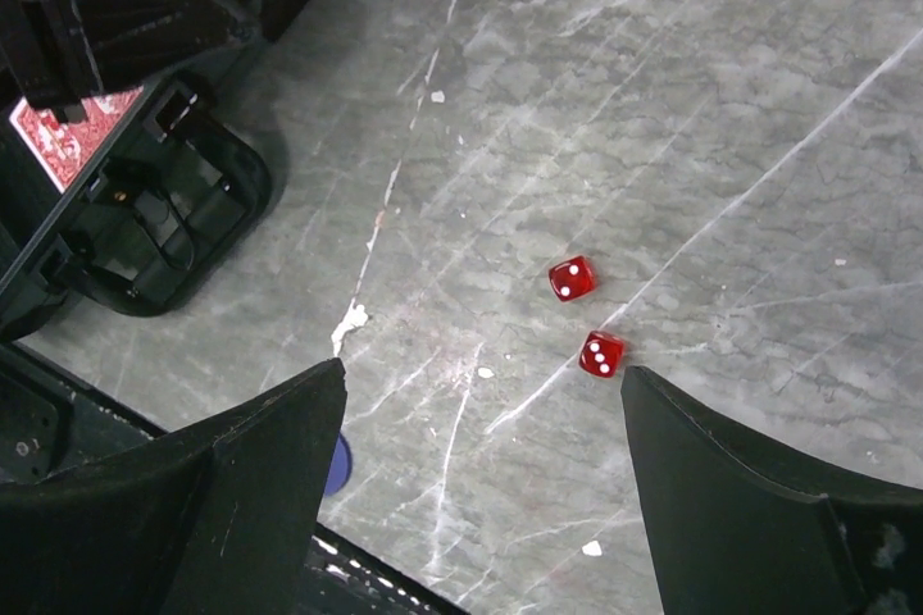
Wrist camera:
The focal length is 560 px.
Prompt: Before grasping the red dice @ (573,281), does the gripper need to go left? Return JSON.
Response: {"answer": false}

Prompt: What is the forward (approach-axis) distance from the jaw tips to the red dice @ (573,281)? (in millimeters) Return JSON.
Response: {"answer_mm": 96}

